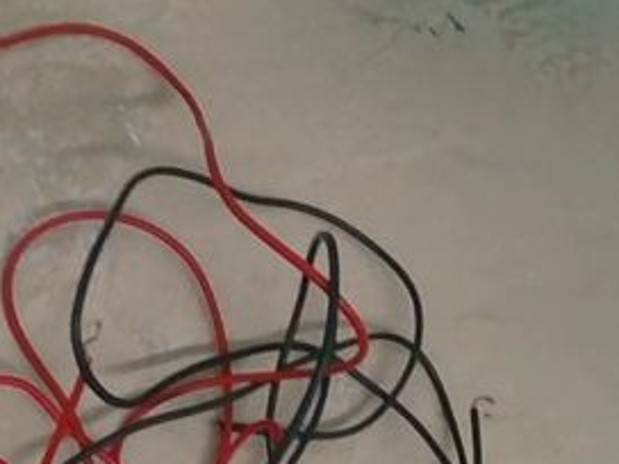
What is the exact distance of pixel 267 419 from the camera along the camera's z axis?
12.71 inches

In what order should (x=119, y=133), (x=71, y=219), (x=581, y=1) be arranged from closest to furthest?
1. (x=71, y=219)
2. (x=119, y=133)
3. (x=581, y=1)

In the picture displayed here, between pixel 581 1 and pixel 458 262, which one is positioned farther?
pixel 581 1

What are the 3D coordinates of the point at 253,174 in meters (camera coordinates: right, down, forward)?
(-0.023, -0.023, 0.352)

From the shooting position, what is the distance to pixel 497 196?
1.386 ft

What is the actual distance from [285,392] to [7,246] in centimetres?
11.7

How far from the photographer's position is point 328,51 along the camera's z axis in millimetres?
387

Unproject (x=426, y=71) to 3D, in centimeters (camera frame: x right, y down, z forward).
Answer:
(5.3, -7.4, 41.6)

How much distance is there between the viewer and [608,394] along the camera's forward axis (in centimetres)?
43.2

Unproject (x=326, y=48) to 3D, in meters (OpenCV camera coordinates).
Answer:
(0.007, -0.079, 0.387)

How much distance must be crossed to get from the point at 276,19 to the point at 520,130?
138 millimetres

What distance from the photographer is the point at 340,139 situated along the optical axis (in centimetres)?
38.0

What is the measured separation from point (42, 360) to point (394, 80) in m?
0.204

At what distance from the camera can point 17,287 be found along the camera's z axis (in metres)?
0.290

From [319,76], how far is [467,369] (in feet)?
0.460

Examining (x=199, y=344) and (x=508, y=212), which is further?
(x=508, y=212)

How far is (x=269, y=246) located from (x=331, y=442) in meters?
0.079

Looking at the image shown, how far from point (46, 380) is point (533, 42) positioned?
30.2cm

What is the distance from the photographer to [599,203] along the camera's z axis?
460 millimetres

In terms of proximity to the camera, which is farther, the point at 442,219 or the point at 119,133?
the point at 442,219

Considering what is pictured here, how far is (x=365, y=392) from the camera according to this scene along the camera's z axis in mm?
358

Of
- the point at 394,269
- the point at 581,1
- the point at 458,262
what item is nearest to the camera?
the point at 394,269

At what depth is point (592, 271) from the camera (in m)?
0.445
